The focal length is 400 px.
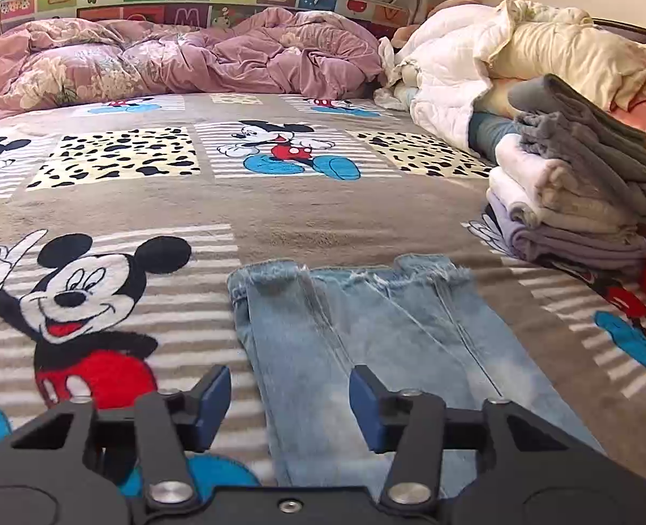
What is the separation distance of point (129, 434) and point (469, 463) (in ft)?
0.626

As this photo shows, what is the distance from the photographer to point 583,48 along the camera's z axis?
580mm

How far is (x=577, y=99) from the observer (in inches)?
16.34

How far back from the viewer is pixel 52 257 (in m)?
0.328

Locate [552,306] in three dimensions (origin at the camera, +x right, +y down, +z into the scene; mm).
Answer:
(253, 45, 388)

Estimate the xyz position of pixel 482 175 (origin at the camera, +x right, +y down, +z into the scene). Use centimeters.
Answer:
(31.6, -17.2, 73.9)

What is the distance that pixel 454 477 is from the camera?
7.47 inches

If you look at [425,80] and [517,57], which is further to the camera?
[425,80]

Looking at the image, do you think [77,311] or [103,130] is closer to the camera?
[77,311]

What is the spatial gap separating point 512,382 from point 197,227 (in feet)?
1.081

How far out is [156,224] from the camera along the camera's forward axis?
0.399 meters

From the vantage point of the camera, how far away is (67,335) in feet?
0.819

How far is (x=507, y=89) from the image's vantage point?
0.804 metres

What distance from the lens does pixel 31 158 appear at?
56.0cm

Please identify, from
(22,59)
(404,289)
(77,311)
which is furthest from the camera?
(22,59)

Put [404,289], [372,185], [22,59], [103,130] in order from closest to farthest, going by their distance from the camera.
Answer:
[404,289], [372,185], [103,130], [22,59]

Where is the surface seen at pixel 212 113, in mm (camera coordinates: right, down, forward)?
(-255, -356, 879)

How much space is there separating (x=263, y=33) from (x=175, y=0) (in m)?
0.370

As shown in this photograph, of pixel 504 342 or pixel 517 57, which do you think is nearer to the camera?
pixel 504 342

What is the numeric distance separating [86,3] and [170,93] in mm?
598

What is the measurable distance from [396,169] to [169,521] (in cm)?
67.8

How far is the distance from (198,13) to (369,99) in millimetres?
733

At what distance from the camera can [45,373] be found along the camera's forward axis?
0.216 metres
